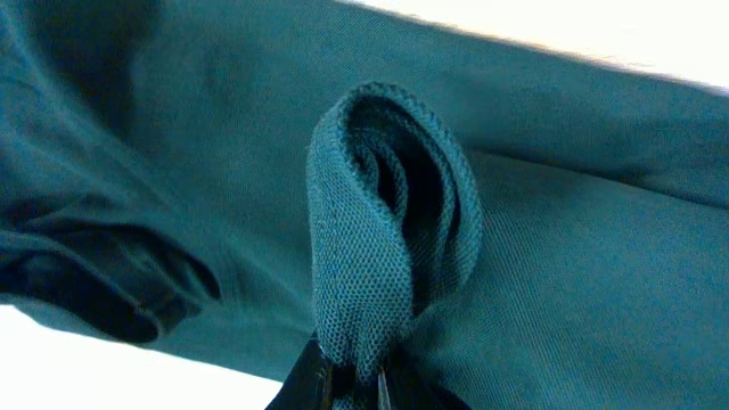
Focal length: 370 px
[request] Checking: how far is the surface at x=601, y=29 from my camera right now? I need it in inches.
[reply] 4.9 inches
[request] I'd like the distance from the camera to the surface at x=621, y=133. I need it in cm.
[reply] 12.7 centimetres
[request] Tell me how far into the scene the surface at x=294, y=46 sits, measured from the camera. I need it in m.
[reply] 0.150 metres
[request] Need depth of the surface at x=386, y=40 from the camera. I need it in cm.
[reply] 14.2 centimetres
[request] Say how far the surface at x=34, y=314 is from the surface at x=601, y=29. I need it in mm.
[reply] 301 millimetres
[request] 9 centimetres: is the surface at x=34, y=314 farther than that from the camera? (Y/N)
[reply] Y
